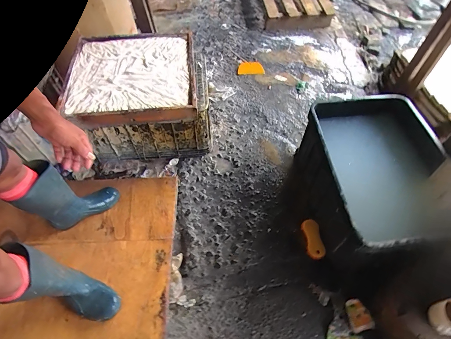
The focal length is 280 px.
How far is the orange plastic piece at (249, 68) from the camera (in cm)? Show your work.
Edges: (237, 70), (264, 69)
Real span: about 16.7 cm
Span in pixels = sqrt((264 - 237)^2 + (70 - 69)^2) = 27 px
Distance from the camera = focal length * real span / span in pixels = 280 * 16.7 / 27 = 173.2 cm
